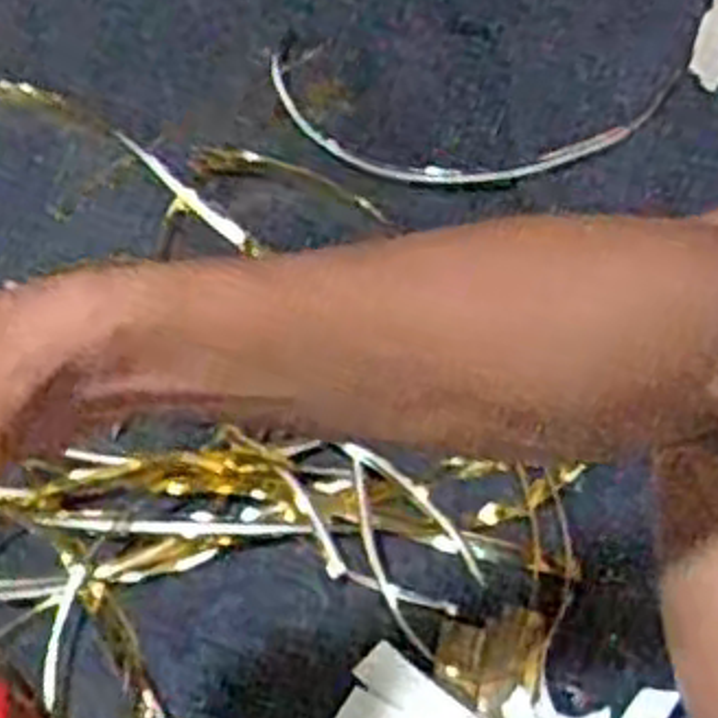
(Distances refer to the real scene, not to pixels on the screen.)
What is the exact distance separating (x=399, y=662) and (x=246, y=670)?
9.9cm

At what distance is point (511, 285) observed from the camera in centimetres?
37.8

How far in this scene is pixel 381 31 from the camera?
3.561 ft

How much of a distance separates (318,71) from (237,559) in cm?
46.4

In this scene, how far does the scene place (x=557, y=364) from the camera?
38.3 centimetres

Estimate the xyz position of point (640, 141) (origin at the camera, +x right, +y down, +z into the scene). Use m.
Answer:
(0.226, -0.175, 0.993)

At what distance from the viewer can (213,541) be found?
0.825m

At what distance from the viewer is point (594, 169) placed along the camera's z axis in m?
0.990

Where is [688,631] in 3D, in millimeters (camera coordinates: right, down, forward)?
(156, 129, 587)

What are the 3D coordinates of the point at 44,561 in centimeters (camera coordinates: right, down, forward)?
(-20.8, 13.4, 82.6)

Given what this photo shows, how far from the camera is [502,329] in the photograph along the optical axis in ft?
1.240

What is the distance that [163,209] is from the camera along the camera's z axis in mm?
992

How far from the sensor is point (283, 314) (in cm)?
35.8

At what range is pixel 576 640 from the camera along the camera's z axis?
2.592 ft

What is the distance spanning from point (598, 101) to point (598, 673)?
1.617 ft

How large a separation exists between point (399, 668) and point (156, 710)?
0.156 metres

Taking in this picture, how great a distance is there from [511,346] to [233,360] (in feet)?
0.280
